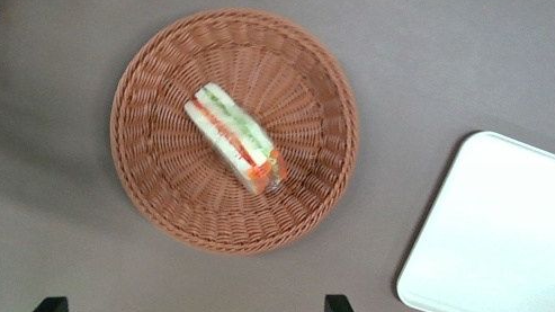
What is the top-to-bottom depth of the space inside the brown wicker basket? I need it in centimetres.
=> 4.1
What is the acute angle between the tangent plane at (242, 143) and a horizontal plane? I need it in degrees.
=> 49
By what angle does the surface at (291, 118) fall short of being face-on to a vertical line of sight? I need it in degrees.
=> 3
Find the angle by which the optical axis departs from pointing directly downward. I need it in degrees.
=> 13
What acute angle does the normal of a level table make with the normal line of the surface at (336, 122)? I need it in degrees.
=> 60
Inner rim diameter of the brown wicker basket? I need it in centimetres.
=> 27.2
